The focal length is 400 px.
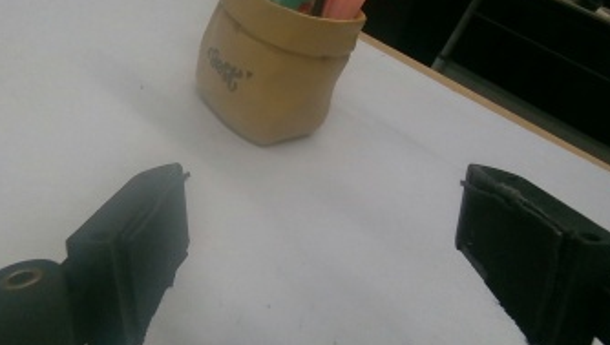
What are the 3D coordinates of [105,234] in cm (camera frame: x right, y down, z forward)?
(-3.3, 1.0, 6.4)

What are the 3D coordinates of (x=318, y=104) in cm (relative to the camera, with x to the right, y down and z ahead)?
(0.7, -3.8, 22.2)

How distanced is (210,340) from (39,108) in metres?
0.143

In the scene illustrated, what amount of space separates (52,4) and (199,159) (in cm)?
18.4

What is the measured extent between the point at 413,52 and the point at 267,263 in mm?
1649

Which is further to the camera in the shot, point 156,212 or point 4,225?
point 4,225

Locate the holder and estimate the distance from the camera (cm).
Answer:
[280, 62], 19.2 cm

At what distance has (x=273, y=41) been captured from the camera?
0.186 meters

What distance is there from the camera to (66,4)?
28.0 cm

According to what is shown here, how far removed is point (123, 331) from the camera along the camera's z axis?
0.214 feet

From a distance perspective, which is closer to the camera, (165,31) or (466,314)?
(466,314)

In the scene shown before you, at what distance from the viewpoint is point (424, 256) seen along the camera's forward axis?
199mm

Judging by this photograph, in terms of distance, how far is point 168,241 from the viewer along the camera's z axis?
0.084m

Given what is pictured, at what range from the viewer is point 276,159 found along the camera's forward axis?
220mm

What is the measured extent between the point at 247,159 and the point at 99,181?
73 mm

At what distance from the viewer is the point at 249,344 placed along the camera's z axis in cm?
13.4

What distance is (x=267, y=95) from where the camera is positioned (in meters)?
0.203

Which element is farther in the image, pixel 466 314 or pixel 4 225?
pixel 466 314
